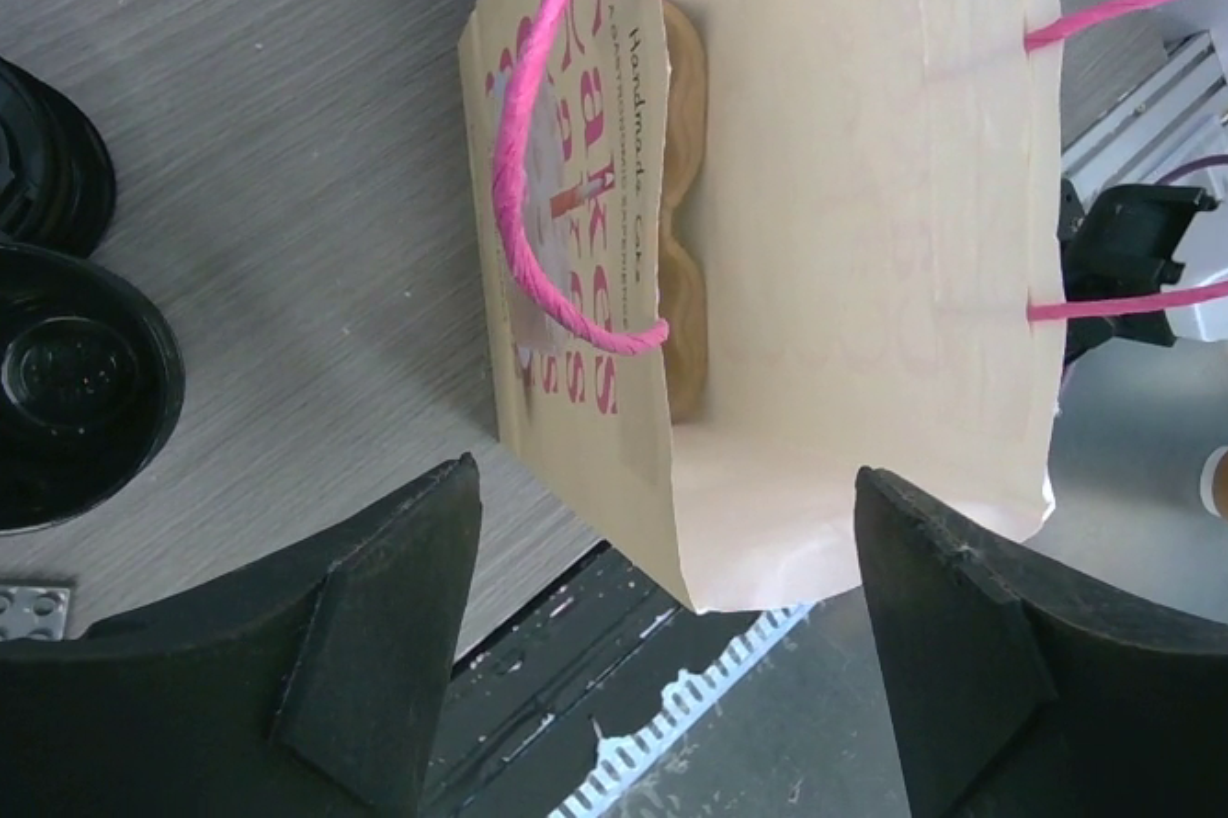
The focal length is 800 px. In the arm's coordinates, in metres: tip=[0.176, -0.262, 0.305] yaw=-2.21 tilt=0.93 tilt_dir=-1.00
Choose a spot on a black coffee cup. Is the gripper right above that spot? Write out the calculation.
Black coffee cup: at (43, 375)
Where the gripper would land: (430, 402)
Offset right in the picture ≈ -0.155 m
Offset up in the picture ≈ 0.016 m
Picture right, in the arm's axes = (cos(yaw), sin(yaw)) = (cos(-2.21), sin(-2.21)) = (-0.597, -0.803)
Picture up, in the arm's axes = (-sin(yaw), cos(yaw)) = (0.803, -0.597)
Move = offset right × picture right + offset up × picture up = -0.155 × (-0.597, -0.803) + 0.016 × (0.803, -0.597) = (0.105, 0.115) m
Goal = tip + move = (0.176, -0.262) + (0.105, 0.115) = (0.281, -0.147) m
Distance to move = √(0.105² + 0.115²) = 0.156 m
Lined up (within 0.02 m)? 0.156 ≥ 0.02, so no
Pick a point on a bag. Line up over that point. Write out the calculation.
Bag: at (870, 210)
Where the gripper would land: (430, 402)
Offset right in the picture ≈ 0.128 m
Offset up in the picture ≈ 0.076 m
Picture right, in the arm's axes = (cos(yaw), sin(yaw)) = (cos(-2.21), sin(-2.21)) = (-0.597, -0.803)
Picture up, in the arm's axes = (-sin(yaw), cos(yaw)) = (0.803, -0.597)
Move = offset right × picture right + offset up × picture up = 0.128 × (-0.597, -0.803) + 0.076 × (0.803, -0.597) = (-0.015, -0.148) m
Goal = tip + move = (0.176, -0.262) + (-0.015, -0.148) = (0.161, -0.410) m
Distance to move = √((-0.015)² + (-0.148)²) = 0.149 m
Lined up before the move (within 0.02 m)? 0.149 ≥ 0.02, so no
